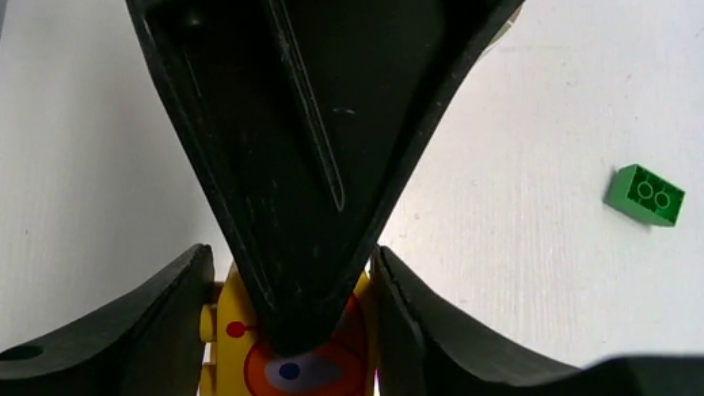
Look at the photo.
For my lab report, what is the width of the small green brick, in meters? Leave out the unit.

0.038

How long is the small green brick please, in meters? Leave out the unit.

0.057

Need depth of the small green brick from the camera. Give it in meters. Leave out the unit.

0.413

